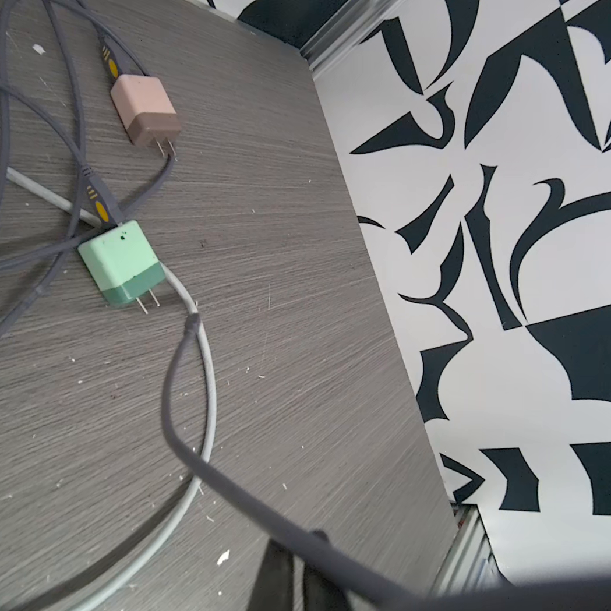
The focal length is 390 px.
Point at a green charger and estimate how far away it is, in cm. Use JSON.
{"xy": [120, 258], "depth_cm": 26.8}
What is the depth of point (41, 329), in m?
0.249
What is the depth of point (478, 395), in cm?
60.3
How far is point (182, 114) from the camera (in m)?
0.384
